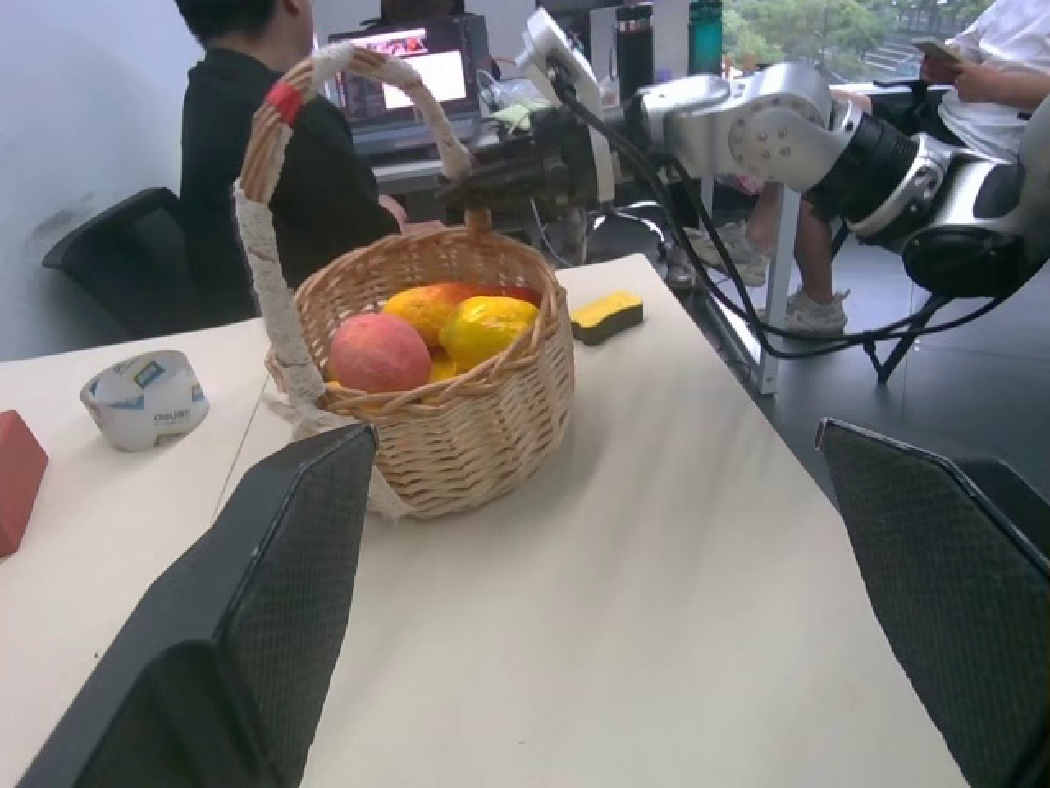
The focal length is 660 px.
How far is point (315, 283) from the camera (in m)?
0.483
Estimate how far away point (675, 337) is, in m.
0.606
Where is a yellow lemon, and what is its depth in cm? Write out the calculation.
Pixel: (486, 324)
Edges: (445, 349), (524, 302)
Size in pixels = √((524 - 445)² + (349 - 302)²) = 92 px
Real size ≈ 6.2 cm
Distance from the camera = focal length × real size / size in pixels = 660 × 6.2 / 92 = 44.5 cm
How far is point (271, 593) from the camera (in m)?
0.065
